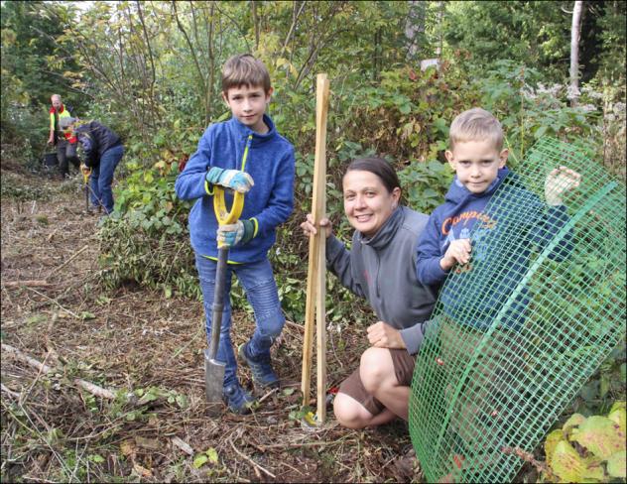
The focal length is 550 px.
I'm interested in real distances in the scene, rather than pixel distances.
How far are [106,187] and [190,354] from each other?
3.92 metres

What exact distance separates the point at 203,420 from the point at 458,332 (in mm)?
1334

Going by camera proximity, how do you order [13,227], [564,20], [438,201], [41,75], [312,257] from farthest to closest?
[564,20] > [41,75] > [13,227] > [438,201] > [312,257]

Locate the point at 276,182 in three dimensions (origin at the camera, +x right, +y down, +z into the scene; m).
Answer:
(-0.17, -0.28, 2.58)

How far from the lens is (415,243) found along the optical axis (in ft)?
7.23

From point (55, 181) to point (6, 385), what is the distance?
6.85 metres

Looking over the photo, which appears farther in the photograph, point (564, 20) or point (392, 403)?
point (564, 20)

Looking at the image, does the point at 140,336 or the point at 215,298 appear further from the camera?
the point at 140,336

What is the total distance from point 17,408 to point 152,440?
0.62 m

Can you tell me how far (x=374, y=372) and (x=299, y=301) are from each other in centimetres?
151

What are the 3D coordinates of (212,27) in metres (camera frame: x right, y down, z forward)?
(-0.85, -1.81, 4.65)

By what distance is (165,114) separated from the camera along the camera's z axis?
5.15 metres

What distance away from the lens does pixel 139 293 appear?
4145 mm

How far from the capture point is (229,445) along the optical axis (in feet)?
7.97

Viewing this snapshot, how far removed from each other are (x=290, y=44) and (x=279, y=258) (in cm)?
228

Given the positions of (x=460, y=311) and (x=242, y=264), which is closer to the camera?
(x=460, y=311)

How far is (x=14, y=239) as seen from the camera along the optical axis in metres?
5.11

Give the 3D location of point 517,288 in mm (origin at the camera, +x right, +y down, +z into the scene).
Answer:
(658, 149, 1784)

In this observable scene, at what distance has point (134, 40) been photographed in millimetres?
4688

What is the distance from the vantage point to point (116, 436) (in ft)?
8.04

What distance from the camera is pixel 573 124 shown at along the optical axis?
356 cm

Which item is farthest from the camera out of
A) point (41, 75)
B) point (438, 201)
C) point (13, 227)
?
point (41, 75)

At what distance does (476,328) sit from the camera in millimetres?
1967
